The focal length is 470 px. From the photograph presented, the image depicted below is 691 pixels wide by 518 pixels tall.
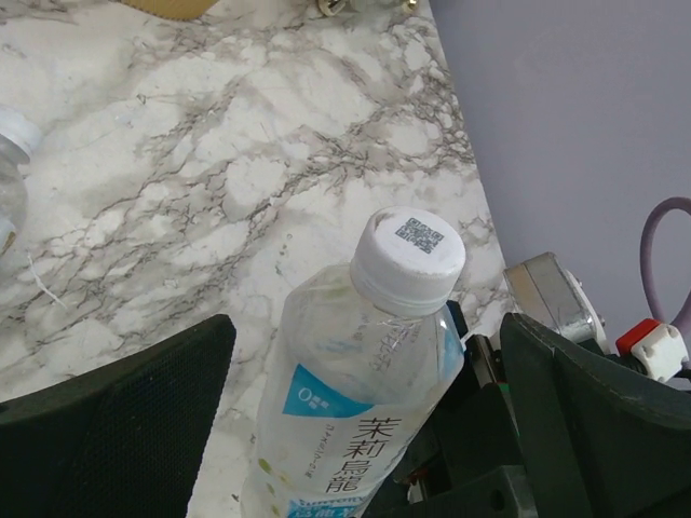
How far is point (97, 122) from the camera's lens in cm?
35.6

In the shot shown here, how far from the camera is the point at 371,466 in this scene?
0.163 m

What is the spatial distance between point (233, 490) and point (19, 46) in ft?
1.174

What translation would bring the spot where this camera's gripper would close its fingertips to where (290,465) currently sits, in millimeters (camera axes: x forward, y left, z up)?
(19, 26, -53)

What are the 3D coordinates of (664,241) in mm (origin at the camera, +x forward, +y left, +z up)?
(597, -435, 25)

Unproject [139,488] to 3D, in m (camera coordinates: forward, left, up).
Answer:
(0.095, 0.041, -0.046)

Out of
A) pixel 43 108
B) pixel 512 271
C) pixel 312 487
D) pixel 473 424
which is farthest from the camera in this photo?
pixel 43 108

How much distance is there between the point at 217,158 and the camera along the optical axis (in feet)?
1.365

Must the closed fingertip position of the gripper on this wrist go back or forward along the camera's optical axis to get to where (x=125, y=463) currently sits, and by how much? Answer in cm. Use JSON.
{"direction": "back", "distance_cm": 5.8}

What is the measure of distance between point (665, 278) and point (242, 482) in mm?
598

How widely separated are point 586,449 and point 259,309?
0.362 metres

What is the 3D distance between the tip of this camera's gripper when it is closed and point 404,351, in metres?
0.018

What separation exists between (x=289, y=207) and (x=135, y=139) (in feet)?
0.473

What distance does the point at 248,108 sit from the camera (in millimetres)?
443

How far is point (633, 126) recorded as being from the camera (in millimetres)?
575

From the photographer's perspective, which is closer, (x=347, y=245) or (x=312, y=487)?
(x=312, y=487)

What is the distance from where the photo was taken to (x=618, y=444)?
0.074 meters

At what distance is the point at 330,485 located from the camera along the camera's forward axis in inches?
6.67

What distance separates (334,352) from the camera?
13.6 centimetres

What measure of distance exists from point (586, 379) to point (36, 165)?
1.174 ft

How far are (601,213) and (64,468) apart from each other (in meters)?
0.707

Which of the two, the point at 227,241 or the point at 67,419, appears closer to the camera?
the point at 67,419

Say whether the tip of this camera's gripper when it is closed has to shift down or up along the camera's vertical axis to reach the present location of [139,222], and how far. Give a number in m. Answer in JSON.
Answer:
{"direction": "up", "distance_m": 0.048}

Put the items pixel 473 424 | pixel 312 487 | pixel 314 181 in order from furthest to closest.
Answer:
pixel 314 181
pixel 473 424
pixel 312 487

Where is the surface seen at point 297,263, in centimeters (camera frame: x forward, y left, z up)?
(45.9, 4.5, -0.5)

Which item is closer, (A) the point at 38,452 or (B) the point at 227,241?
(A) the point at 38,452

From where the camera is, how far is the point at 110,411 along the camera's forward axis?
8.5 centimetres
